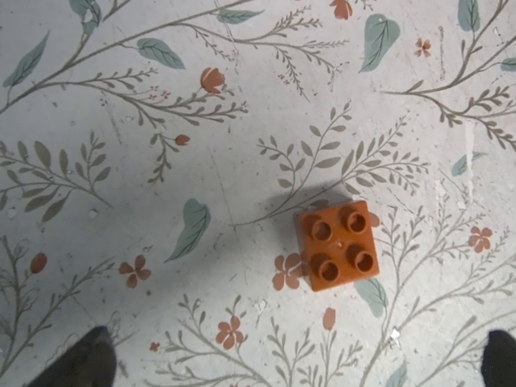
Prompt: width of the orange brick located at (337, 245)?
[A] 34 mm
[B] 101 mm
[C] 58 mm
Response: A

